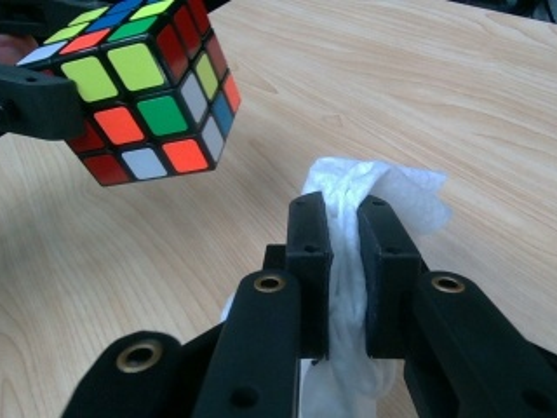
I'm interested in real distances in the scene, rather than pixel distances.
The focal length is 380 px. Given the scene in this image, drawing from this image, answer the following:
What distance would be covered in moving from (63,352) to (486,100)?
1.089 feet

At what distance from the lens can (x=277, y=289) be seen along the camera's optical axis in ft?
0.224

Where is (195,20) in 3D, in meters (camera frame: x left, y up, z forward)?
(0.032, 0.074, 0.150)

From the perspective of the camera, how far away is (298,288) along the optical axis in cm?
6.9

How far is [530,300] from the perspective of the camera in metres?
0.178

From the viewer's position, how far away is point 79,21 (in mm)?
158

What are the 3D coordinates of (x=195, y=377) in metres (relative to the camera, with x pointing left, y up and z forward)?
(0.013, -0.027, 0.062)

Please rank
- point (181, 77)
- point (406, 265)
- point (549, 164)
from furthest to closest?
point (549, 164), point (181, 77), point (406, 265)

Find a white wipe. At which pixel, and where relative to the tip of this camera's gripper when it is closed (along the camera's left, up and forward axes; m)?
[362, 192], offset (-0.008, 0.011, -0.009)

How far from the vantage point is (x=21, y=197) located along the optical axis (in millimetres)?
361

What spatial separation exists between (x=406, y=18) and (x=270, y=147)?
204 mm

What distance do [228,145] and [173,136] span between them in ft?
0.585

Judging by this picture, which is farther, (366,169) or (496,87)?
(496,87)

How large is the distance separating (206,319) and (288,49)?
29.1 centimetres

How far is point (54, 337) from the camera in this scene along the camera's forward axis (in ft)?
0.815

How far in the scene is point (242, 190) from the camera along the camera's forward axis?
282mm

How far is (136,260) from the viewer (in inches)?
10.59

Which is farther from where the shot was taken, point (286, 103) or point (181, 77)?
point (286, 103)
